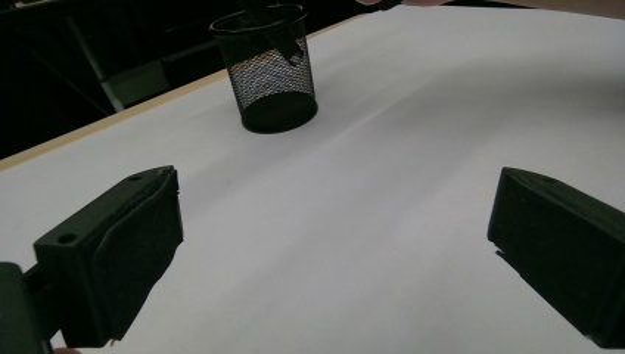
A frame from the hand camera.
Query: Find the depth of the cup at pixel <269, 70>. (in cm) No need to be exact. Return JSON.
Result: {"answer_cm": 29}
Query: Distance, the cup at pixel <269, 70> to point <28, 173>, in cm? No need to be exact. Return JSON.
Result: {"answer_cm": 27}
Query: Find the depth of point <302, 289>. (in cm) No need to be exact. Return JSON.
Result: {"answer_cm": 18}
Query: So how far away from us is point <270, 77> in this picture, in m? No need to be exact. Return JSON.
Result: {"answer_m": 0.29}
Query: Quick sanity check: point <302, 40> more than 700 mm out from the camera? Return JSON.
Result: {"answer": false}
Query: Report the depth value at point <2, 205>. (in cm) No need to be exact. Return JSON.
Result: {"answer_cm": 29}
